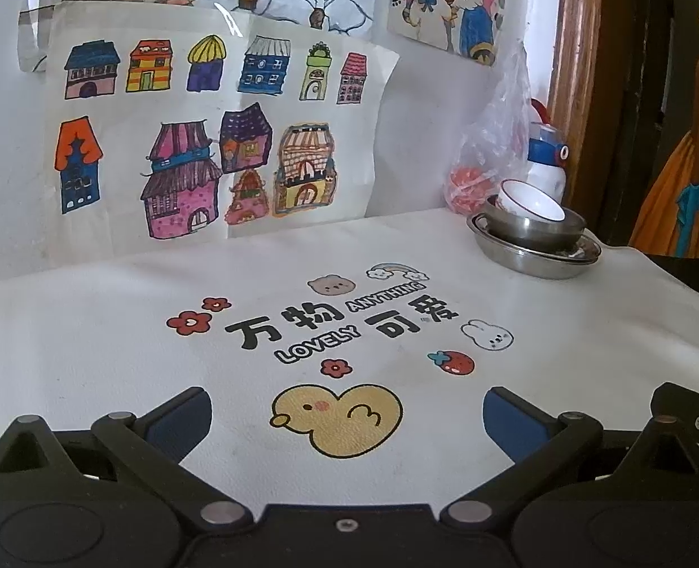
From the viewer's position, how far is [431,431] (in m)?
0.217

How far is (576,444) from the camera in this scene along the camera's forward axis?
0.072m

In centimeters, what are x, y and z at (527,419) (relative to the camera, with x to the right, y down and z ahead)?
(4.7, 3.6, 10.1)

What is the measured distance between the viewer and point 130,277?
322 mm

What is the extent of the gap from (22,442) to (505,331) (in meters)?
0.324

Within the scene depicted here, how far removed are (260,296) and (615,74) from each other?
767 mm

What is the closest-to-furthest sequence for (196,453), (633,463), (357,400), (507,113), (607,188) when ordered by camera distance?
(633,463)
(196,453)
(357,400)
(507,113)
(607,188)

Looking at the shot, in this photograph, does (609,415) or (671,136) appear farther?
(671,136)

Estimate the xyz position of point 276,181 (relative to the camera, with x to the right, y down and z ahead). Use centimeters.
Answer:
(-7.7, -10.9, 43.5)

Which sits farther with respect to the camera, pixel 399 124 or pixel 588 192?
pixel 588 192

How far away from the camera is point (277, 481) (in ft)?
0.578

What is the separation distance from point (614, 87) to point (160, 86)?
770 mm

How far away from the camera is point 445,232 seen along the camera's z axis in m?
0.523

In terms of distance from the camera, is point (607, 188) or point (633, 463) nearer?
point (633, 463)

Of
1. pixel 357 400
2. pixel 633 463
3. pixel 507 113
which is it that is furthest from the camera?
pixel 507 113

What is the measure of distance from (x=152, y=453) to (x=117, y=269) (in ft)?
1.029

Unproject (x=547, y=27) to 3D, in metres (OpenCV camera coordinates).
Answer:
(0.349, -0.453, 0.583)

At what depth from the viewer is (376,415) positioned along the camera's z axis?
225 mm

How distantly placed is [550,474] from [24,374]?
10.76 inches

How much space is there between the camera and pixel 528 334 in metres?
0.321

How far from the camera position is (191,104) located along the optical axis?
0.342 m

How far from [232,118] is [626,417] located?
16.33 inches

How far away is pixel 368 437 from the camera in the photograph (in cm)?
20.9
